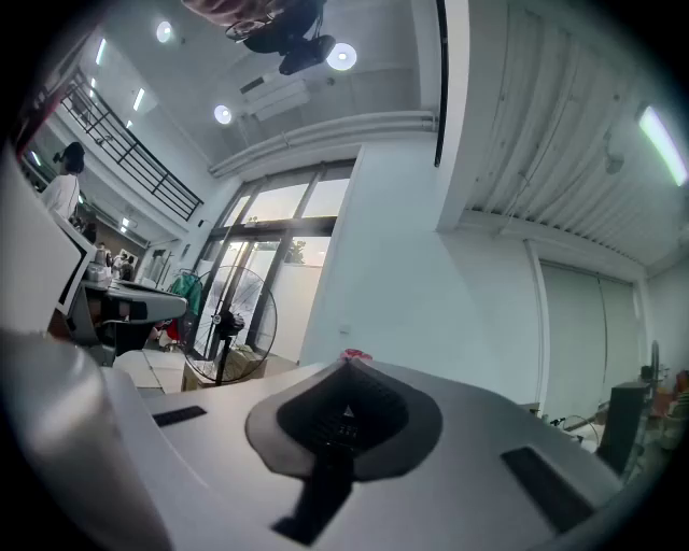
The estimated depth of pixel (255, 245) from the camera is 279.8 cm.
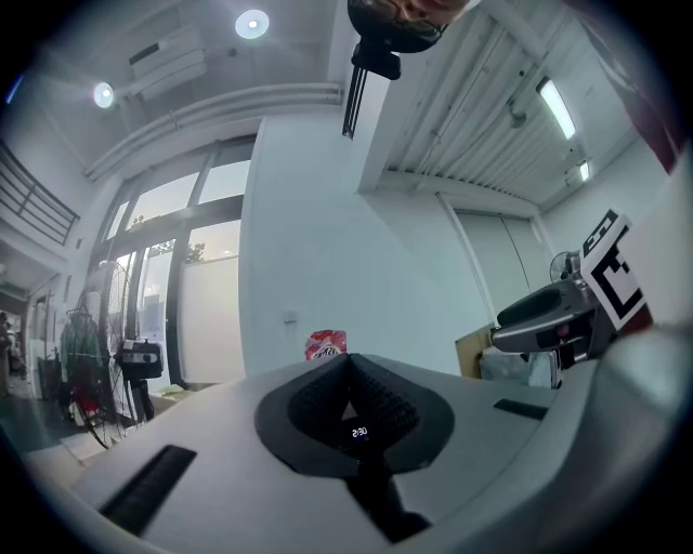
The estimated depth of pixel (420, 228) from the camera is 172.2 cm.
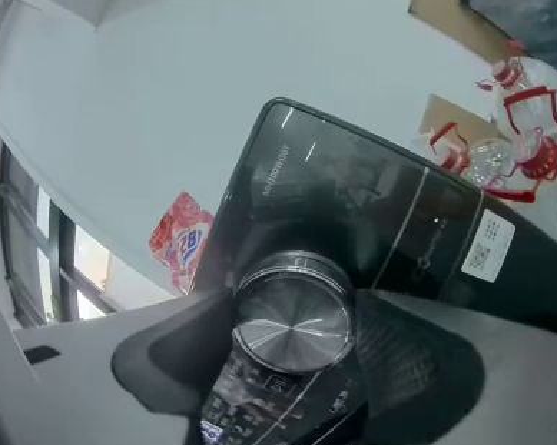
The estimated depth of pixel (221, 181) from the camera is 94.1 cm.
